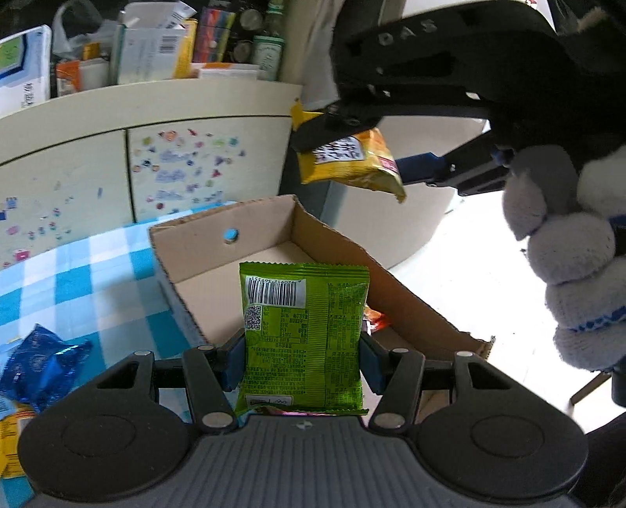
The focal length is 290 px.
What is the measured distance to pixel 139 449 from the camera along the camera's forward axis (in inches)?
1.79

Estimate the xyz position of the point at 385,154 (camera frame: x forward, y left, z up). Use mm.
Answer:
(159, -48, 68)

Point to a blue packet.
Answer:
(38,363)

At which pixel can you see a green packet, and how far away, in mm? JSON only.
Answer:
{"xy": [303, 335], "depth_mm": 137}

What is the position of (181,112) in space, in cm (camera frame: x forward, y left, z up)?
(31.6, 16.0, 20.4)

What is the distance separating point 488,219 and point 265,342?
5.744ft

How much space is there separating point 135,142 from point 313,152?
0.29m

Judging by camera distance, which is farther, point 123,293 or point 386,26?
point 123,293

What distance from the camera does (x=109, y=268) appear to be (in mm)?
300

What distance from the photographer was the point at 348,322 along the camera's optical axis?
13.9 centimetres

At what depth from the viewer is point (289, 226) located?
0.38 metres

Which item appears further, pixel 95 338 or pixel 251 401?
pixel 95 338

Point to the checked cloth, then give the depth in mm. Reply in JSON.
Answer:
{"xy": [78, 273], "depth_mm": 280}

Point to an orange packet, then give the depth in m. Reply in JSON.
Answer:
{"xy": [378, 319], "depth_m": 0.284}

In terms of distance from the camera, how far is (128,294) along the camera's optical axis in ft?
0.92

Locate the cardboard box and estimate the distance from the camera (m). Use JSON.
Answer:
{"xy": [337, 242], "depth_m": 0.340}

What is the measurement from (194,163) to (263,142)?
118mm

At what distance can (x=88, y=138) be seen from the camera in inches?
9.92

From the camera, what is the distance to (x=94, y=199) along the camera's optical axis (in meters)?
0.31

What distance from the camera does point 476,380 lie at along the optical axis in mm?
78

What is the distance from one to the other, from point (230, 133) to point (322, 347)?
1.186 ft

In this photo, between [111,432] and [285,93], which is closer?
[111,432]
